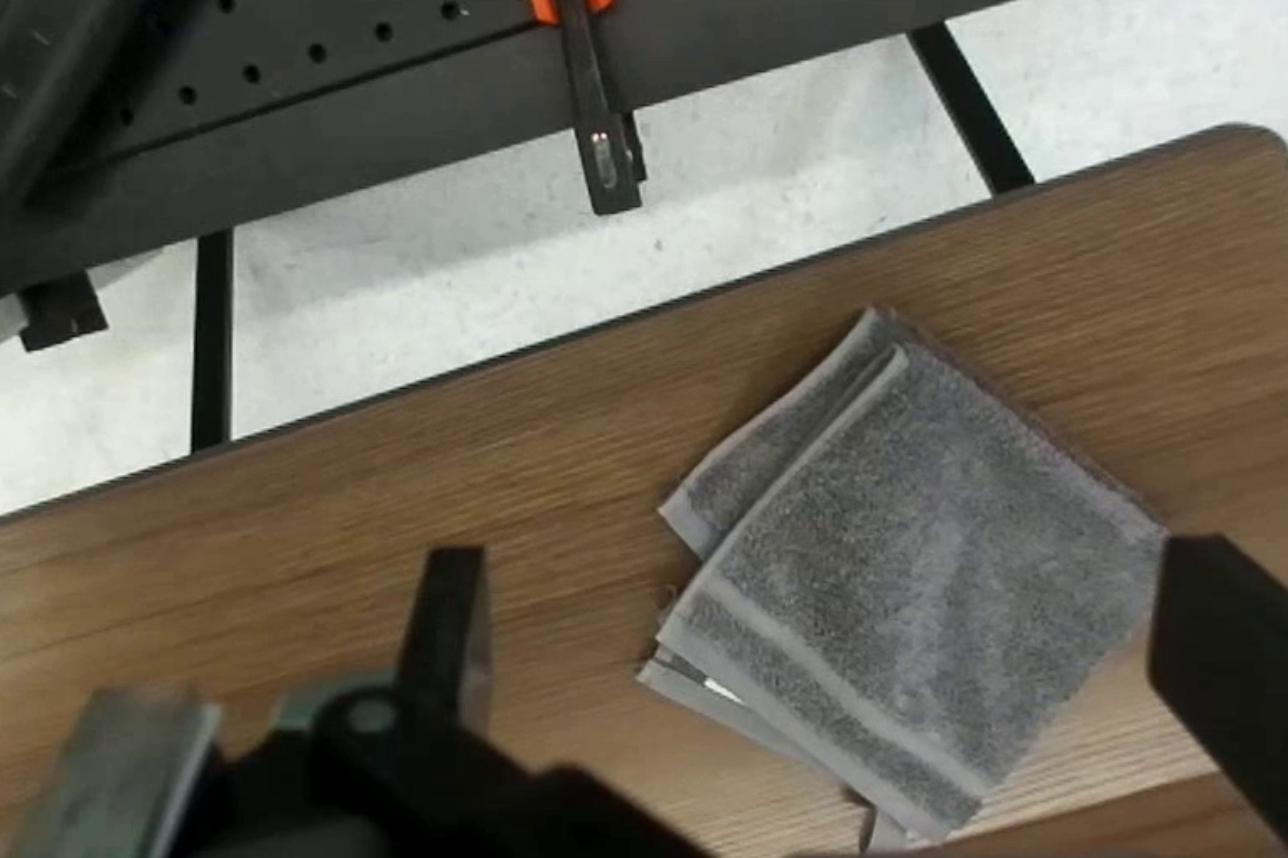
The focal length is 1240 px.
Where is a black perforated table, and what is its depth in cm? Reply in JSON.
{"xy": [331, 10], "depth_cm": 45.9}
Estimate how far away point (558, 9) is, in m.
0.451
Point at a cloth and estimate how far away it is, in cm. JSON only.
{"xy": [933, 572], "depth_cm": 52.5}
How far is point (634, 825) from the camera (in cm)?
9.1
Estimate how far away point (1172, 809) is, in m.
0.583
